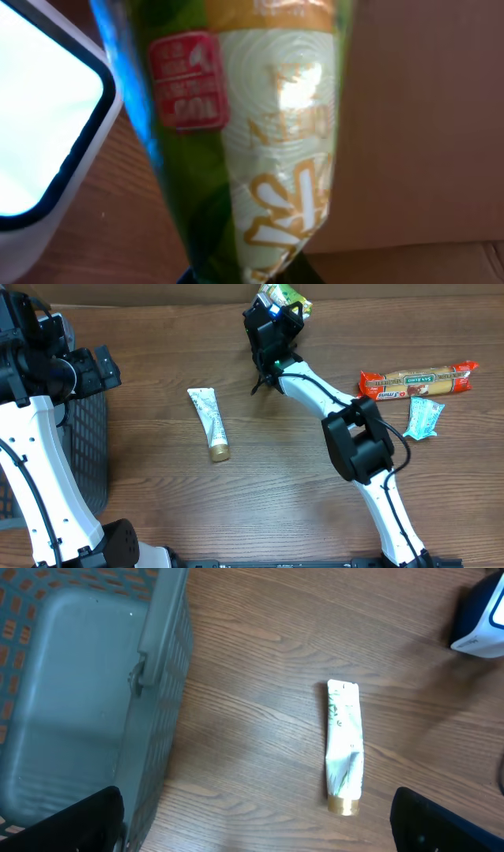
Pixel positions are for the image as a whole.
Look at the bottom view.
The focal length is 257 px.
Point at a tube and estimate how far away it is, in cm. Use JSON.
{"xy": [345, 746], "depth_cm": 40.2}
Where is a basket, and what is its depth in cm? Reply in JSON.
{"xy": [78, 702], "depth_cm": 40.0}
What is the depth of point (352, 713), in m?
0.41
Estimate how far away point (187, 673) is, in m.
0.41
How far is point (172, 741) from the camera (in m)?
0.42
